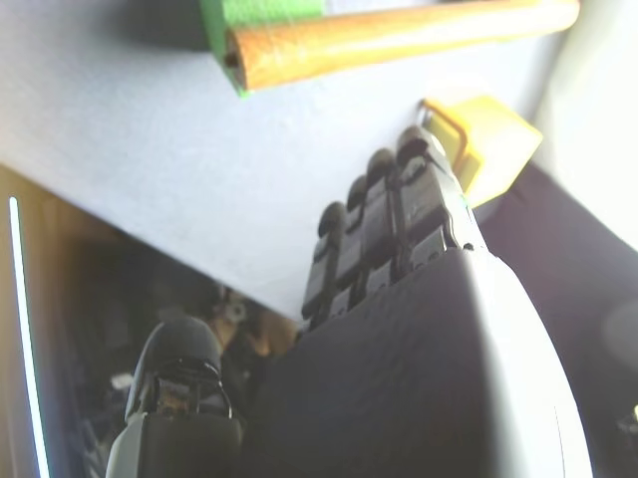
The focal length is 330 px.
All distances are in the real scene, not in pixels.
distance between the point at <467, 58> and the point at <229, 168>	303 mm
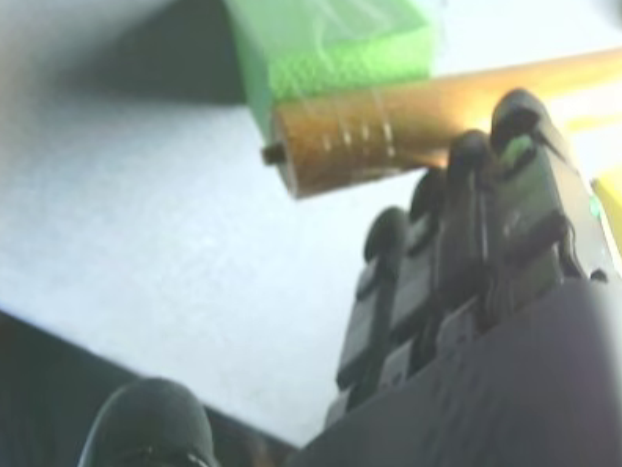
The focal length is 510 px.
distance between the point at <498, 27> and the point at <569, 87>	91 mm
